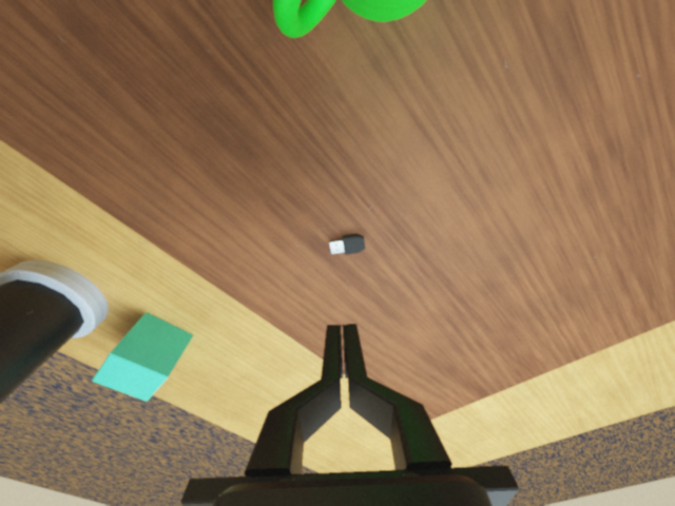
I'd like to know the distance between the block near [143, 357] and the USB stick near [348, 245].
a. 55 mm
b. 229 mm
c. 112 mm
b
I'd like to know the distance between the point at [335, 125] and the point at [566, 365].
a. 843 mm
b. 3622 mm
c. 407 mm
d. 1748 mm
c
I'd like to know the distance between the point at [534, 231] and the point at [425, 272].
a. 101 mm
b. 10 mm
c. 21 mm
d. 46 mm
a
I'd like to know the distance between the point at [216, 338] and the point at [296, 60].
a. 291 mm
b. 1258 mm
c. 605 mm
a
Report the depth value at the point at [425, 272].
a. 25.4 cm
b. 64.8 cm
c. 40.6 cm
a
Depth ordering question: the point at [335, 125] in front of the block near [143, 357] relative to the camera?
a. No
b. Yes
b
